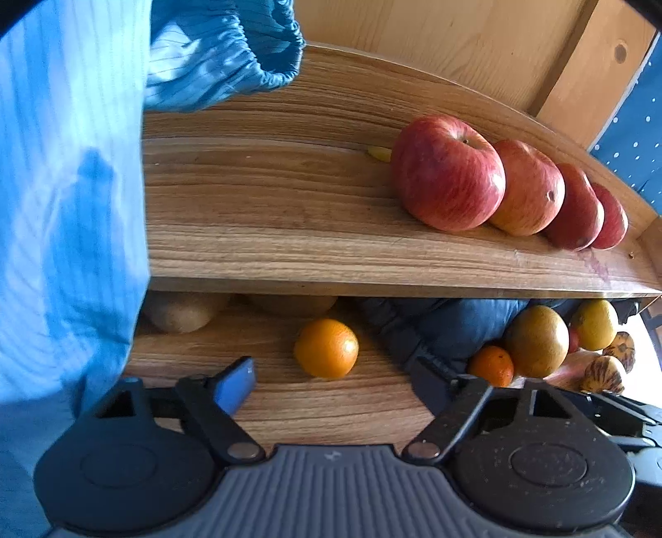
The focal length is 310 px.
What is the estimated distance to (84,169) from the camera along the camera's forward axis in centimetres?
5.8

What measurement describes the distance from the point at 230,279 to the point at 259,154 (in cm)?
8.4

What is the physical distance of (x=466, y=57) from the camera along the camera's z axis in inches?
5.96

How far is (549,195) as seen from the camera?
0.147 metres

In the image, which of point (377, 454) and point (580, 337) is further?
point (580, 337)

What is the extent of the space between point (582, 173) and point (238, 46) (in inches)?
9.68

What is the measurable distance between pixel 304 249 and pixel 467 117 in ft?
0.471

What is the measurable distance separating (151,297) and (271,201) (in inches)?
3.00

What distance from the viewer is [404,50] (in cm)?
14.9

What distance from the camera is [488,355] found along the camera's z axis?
0.178m

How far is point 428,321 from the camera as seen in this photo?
0.170 metres

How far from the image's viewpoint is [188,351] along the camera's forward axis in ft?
0.519

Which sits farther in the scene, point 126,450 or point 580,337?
point 580,337

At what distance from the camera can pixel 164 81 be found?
0.084 m

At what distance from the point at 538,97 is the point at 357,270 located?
0.688 ft

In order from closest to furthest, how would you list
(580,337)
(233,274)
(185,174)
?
(233,274)
(185,174)
(580,337)

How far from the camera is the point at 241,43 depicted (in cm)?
8.8

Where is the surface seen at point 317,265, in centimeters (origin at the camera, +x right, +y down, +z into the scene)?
(-0.7, -0.9, 13.3)

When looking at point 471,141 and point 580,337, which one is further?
point 580,337

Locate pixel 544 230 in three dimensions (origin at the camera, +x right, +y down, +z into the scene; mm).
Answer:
(164, -43, 194)

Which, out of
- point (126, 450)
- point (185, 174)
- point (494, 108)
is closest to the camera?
point (126, 450)

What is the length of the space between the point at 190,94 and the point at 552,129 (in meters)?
0.263

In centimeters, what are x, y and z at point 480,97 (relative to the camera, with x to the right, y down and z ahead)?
(9.7, -12.4, 15.7)
